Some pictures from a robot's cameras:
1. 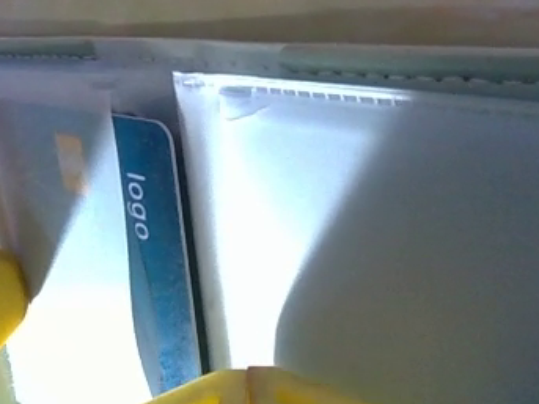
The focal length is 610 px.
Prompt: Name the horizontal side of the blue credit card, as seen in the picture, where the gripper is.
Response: right

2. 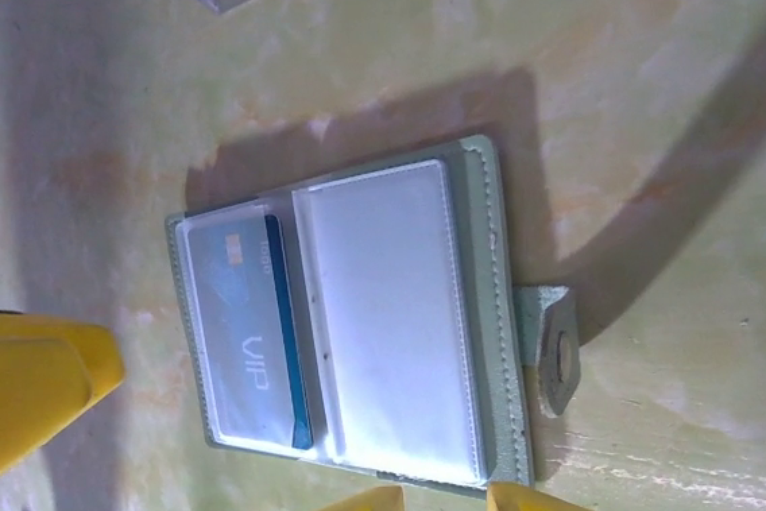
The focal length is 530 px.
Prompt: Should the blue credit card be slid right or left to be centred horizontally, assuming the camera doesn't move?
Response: right

